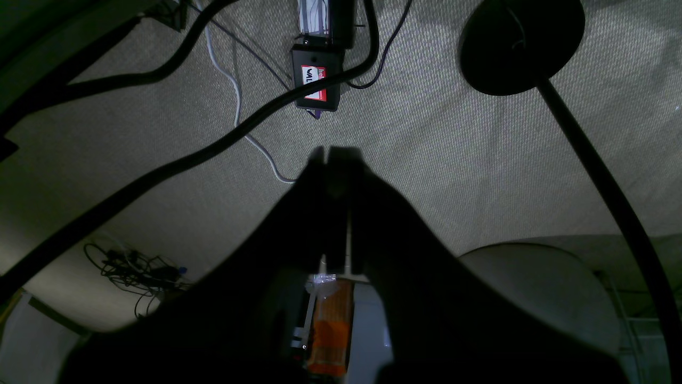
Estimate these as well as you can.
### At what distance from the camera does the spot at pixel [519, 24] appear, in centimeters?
43.7 centimeters

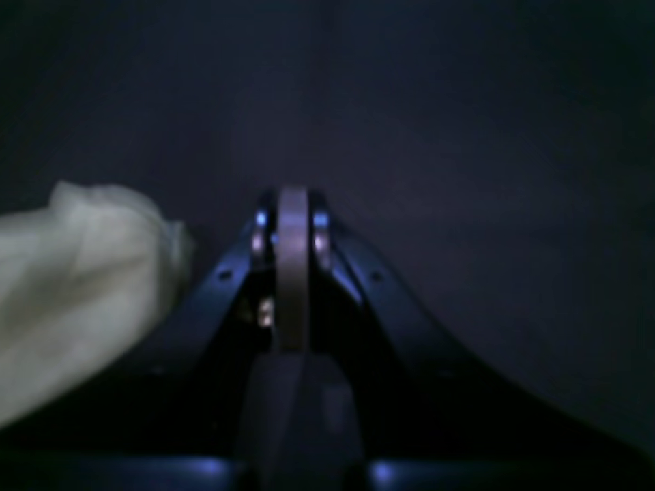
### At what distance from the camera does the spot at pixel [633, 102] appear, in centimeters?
19.8 centimeters

